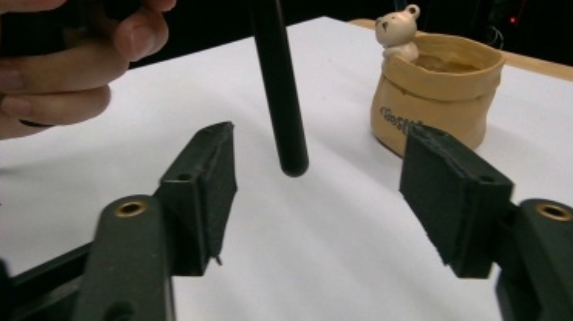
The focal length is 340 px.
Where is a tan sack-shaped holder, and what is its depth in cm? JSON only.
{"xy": [434, 93], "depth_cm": 21.2}
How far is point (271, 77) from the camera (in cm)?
11.7
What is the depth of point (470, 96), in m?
0.211
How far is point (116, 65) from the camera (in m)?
0.159
